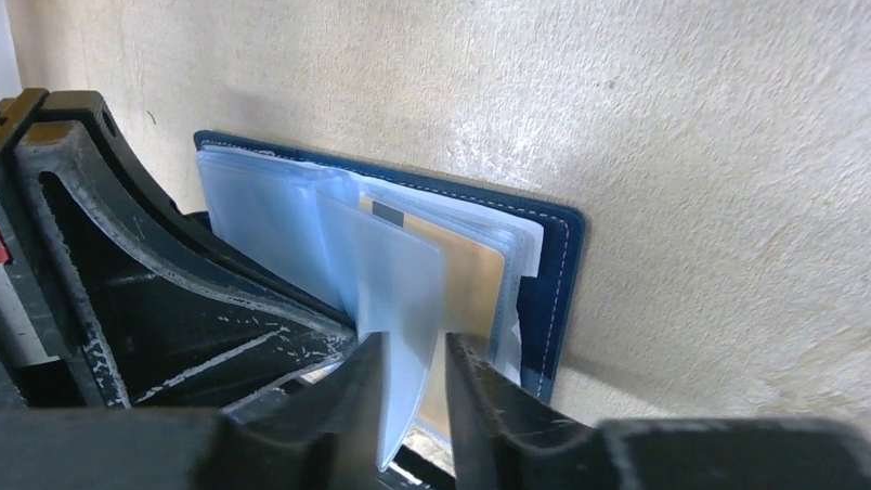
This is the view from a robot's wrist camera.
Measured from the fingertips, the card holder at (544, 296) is four centimetres away.
